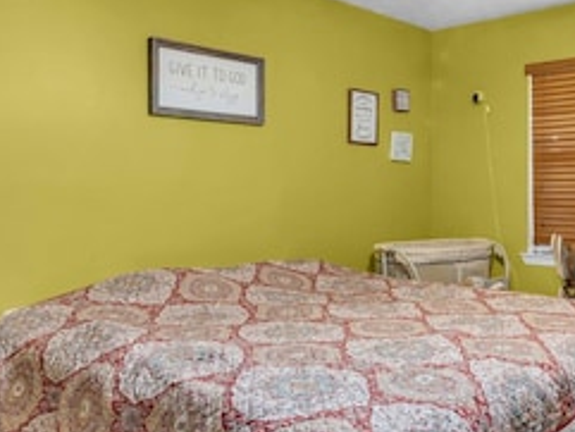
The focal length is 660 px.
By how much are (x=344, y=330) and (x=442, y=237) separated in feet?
8.63

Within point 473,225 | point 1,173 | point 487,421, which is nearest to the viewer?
point 487,421

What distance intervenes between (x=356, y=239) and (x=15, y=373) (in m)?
2.34

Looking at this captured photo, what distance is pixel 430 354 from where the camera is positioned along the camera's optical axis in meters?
2.11

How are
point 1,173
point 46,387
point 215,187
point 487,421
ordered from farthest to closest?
1. point 215,187
2. point 1,173
3. point 46,387
4. point 487,421

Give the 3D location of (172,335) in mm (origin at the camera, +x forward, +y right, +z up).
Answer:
(2456, -377, -420)

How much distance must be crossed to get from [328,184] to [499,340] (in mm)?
2164

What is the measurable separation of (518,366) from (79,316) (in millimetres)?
1703

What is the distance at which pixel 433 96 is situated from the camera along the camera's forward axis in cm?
495

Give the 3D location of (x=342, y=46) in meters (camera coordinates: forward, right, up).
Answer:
(4.31, 0.39, 1.12)

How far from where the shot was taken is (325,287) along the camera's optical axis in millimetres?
3432

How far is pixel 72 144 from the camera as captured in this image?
3.27 metres

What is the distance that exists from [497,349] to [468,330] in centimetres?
28

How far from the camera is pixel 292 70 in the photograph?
4.05 m

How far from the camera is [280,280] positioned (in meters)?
3.41

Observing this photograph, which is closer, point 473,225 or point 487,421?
point 487,421

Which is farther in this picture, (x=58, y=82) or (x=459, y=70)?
(x=459, y=70)

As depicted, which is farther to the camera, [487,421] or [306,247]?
[306,247]

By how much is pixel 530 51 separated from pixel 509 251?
4.67 ft

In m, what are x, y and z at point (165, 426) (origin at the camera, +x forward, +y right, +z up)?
(1.94, -0.31, -0.58)

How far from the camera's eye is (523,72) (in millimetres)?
4345

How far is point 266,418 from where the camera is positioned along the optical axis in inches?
66.0

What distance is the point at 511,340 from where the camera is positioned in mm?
2248
